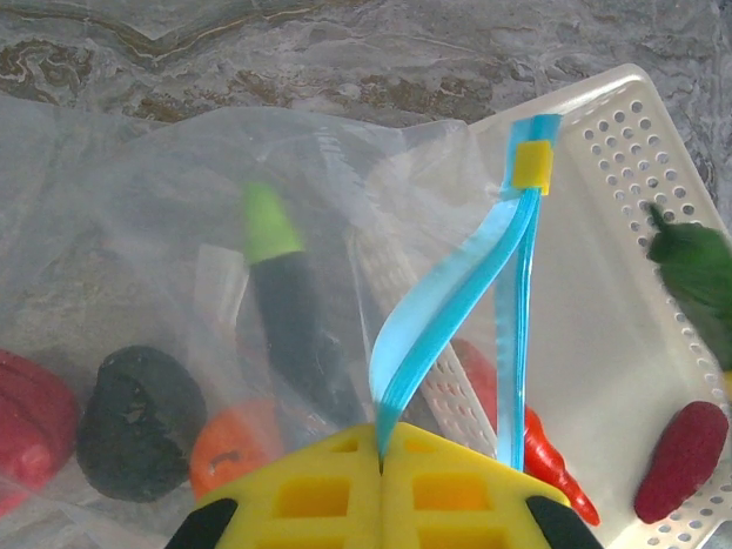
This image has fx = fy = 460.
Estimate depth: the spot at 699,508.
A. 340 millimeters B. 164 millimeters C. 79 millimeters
A
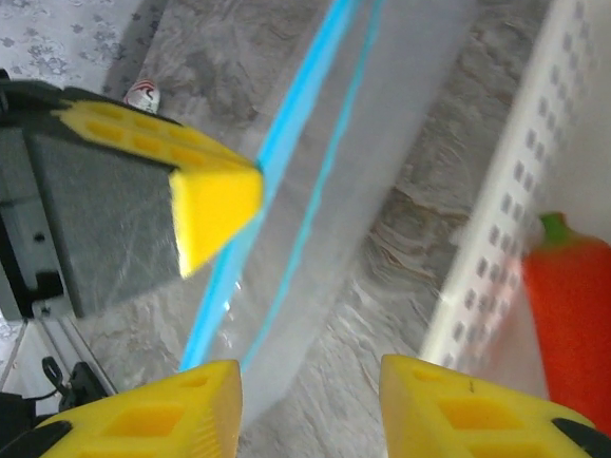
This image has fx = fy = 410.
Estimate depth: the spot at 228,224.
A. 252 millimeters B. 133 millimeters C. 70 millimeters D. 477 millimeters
B
